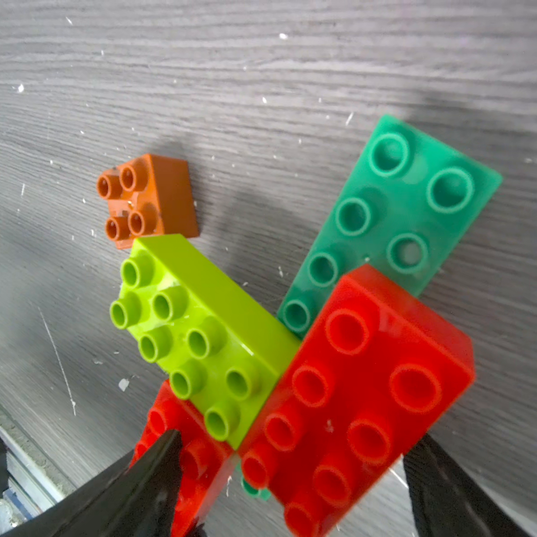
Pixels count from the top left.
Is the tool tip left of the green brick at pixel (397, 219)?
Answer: Yep
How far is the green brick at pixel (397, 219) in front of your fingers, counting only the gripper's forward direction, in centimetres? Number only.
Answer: 1.1
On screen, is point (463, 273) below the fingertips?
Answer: Nope
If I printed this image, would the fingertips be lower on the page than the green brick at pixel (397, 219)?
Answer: Yep
